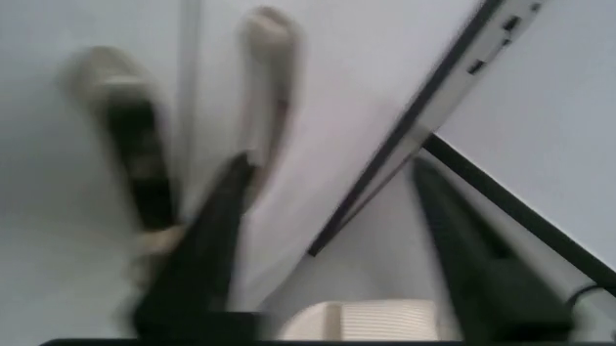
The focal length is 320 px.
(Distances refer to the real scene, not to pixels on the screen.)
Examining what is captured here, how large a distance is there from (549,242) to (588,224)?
112mm

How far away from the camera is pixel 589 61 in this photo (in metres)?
0.727

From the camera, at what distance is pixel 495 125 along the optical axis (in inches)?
36.25

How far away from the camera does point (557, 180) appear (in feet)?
2.960

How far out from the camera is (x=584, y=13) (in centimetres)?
69.2

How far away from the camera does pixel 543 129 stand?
0.859m

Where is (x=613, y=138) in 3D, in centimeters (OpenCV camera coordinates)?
(73.9, -8.4, 76.3)

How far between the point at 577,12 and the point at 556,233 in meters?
0.615

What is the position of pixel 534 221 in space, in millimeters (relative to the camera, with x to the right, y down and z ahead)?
(716, 153, 996)

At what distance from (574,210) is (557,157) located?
175 mm

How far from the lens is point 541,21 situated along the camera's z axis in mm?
723

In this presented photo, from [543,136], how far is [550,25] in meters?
0.290

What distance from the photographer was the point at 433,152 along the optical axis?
1.071 metres

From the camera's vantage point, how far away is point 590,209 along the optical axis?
2.907 ft

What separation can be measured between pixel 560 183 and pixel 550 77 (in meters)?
0.313

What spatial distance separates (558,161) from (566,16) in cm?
38.1

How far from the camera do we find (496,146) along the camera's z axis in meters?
0.949

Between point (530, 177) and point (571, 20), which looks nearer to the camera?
point (571, 20)

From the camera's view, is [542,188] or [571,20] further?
[542,188]

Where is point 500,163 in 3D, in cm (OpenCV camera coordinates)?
(58.7, -2.9, 96.7)
